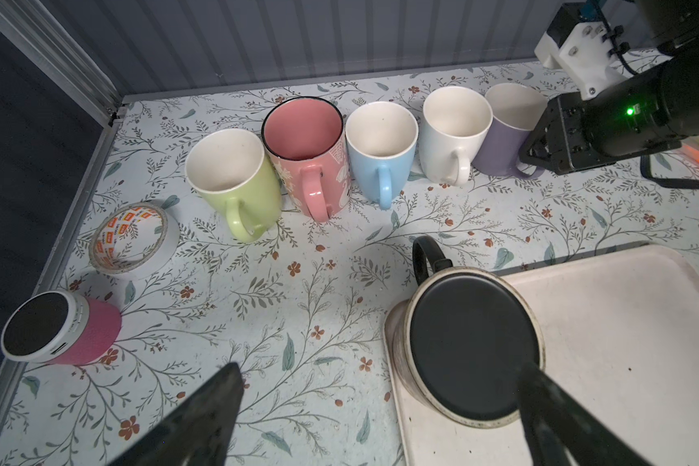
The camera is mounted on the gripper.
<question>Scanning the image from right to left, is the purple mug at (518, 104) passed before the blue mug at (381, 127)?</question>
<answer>yes</answer>
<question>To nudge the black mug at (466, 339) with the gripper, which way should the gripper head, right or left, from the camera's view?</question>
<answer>right</answer>
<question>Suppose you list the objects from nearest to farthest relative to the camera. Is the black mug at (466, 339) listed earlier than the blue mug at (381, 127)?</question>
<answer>yes</answer>
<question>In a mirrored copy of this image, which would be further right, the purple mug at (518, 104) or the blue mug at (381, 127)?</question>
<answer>the blue mug</answer>
